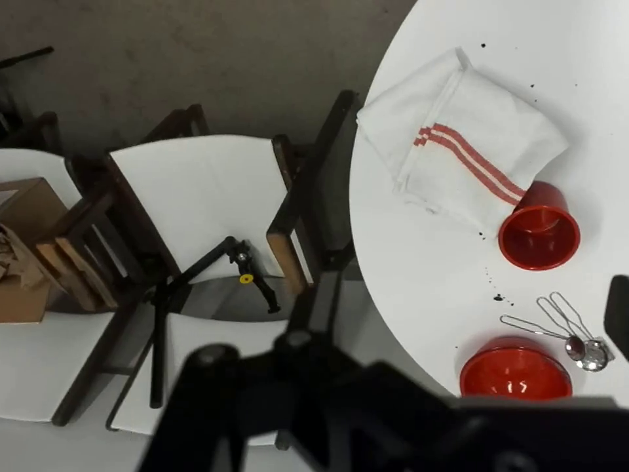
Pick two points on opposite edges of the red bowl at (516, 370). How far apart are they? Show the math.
Physical span ~ 15.1 cm
Opposite edges: (464, 364), (566, 371)
Span in pixels = sqrt((566 - 464)**2 + (371 - 364)**2) = 102 px
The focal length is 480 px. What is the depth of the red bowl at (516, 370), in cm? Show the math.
Distance = focal length * physical span / span in pixels = 480 * 15.1 / 102 = 71.1 cm
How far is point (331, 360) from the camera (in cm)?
10.9
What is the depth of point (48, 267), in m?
1.17
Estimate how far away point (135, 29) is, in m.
1.45
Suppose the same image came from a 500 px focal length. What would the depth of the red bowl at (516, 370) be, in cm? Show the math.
Distance = focal length * physical span / span in pixels = 500 * 15.1 / 102 = 74.0 cm
